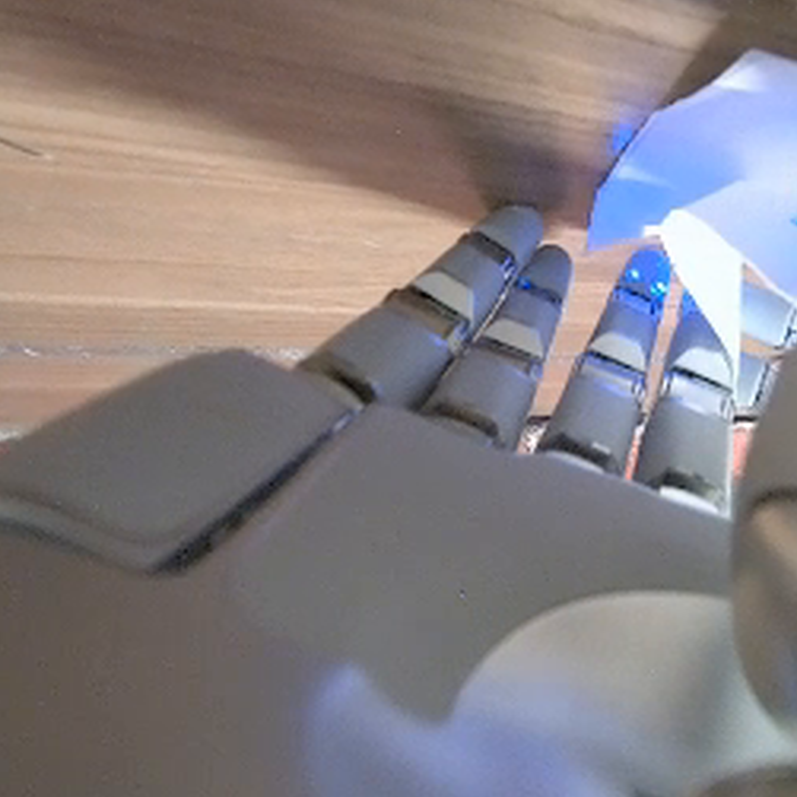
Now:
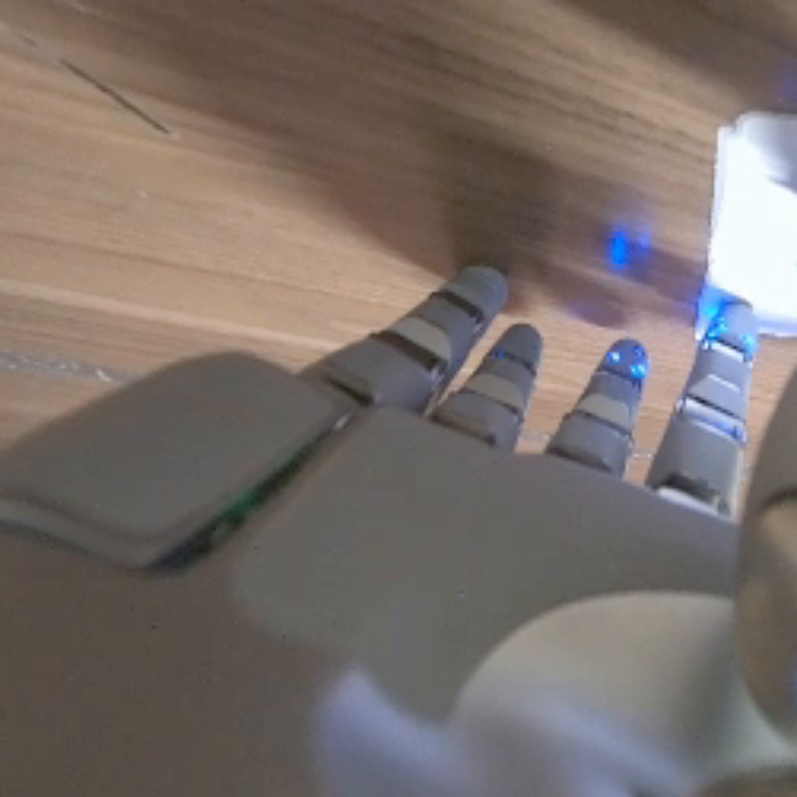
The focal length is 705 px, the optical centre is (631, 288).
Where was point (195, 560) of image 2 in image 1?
on the gripper
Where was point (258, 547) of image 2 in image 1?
on the gripper
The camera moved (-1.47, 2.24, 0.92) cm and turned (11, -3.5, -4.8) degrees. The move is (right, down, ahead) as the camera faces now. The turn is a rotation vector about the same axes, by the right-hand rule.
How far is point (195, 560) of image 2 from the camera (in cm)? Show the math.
Same point in image 1: it moves with the camera, so can't triangulate
Depth ≈ 6.1 cm
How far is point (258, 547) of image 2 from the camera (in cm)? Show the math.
Same point in image 1: it moves with the camera, so can't triangulate
Depth ≈ 6.2 cm
